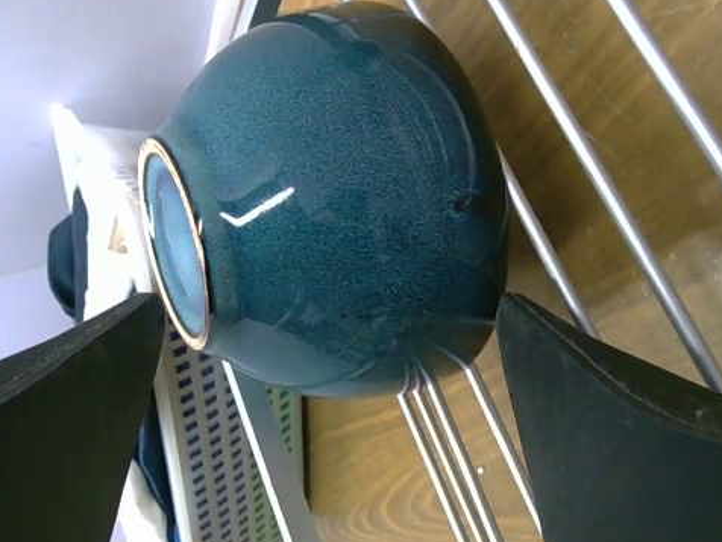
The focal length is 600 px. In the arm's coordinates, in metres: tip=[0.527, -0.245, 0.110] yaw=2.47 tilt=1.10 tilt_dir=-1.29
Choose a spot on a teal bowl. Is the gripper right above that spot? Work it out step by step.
Teal bowl: pixel (325, 204)
Where the gripper would land: (328, 305)
Gap right in the picture ≈ 0.009 m
Gap up in the picture ≈ 0.029 m
Picture right, in the arm's axes = (cos(yaw), sin(yaw)) = (cos(2.47), sin(2.47)) = (-0.783, 0.622)
Picture up, in the arm's axes = (-sin(yaw), cos(yaw)) = (-0.622, -0.783)
Move = gap right * picture right + gap up * picture up = 0.009 * (-0.783, 0.622) + 0.029 * (-0.622, -0.783) = (-0.025, -0.017) m
Goal = tip + move = (0.527, -0.245) + (-0.025, -0.017) = (0.502, -0.262) m
Length of the move = sqrt((-0.025)^2 + (-0.017)^2) = 0.030 m
Lined up (within 0.02 m)? 0.030 >= 0.02, so no
